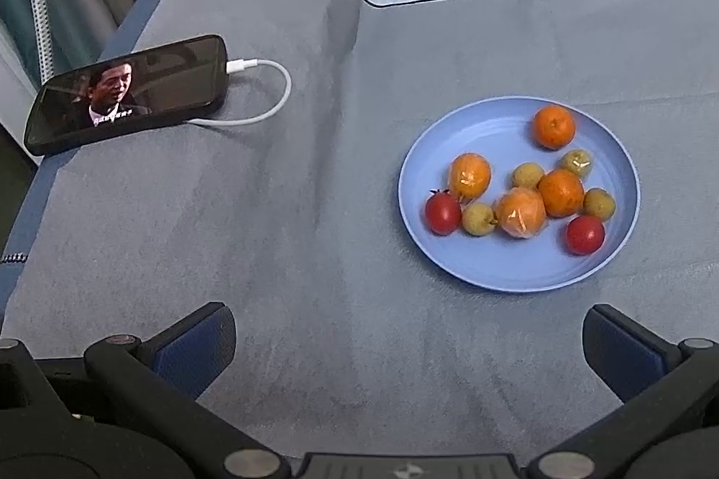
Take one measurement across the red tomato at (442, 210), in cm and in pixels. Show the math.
Physical span ≈ 3.5 cm
Edges: (442, 191), (442, 235)
Span in the image = 235 - 191 = 44 px
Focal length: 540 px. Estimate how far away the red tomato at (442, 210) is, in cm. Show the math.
Distance = focal length * physical span / span in the image = 540 * 3.5 / 44 = 43.0 cm
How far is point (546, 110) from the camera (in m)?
0.459
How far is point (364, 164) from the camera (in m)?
0.480
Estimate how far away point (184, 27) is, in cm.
39.3
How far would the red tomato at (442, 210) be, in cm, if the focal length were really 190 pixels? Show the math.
Distance = focal length * physical span / span in the image = 190 * 3.5 / 44 = 15.1 cm
